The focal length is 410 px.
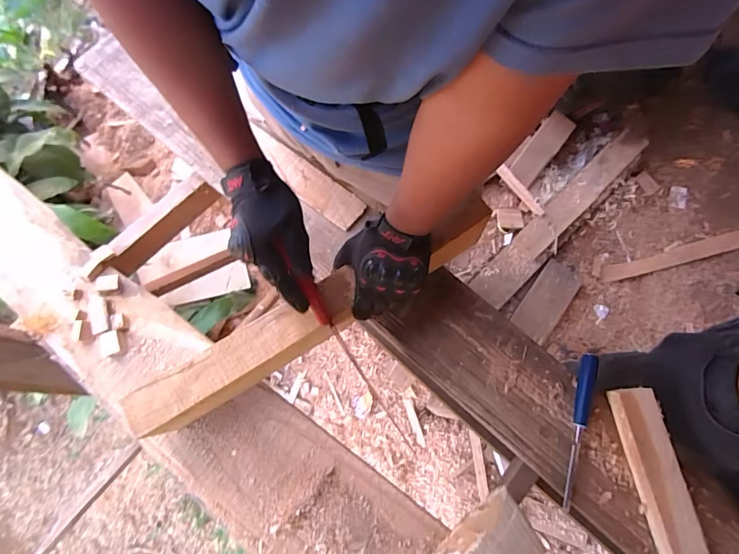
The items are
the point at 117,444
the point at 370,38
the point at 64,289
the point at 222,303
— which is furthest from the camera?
the point at 117,444

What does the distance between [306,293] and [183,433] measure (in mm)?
345

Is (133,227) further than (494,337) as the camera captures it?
Yes

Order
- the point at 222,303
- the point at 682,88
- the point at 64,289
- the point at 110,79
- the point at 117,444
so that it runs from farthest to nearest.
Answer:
1. the point at 117,444
2. the point at 682,88
3. the point at 222,303
4. the point at 110,79
5. the point at 64,289

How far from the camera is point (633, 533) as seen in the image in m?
0.579

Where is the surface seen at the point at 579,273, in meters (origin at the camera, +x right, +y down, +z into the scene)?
(0.666, -0.011, 1.302)

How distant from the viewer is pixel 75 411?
3.708 feet

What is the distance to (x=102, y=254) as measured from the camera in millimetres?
728

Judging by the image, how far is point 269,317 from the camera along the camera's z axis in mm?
557

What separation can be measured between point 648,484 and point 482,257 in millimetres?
844

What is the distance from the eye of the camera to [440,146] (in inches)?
14.05

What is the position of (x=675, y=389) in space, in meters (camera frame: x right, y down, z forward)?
(0.477, 0.176, 0.641)

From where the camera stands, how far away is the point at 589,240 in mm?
1348

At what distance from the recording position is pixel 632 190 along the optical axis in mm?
1369

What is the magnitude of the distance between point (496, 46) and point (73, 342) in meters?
0.760

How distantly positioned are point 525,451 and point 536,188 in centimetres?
101.5

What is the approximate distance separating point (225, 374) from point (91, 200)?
1.447 meters

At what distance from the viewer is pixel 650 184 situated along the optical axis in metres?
1.384

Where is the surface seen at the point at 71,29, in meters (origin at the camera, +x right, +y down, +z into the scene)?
(-1.435, -1.192, 1.981)

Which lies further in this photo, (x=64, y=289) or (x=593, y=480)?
(x=64, y=289)

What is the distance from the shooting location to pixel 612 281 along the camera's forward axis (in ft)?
4.341

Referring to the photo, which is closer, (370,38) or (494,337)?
(370,38)

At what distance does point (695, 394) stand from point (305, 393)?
114.1 centimetres
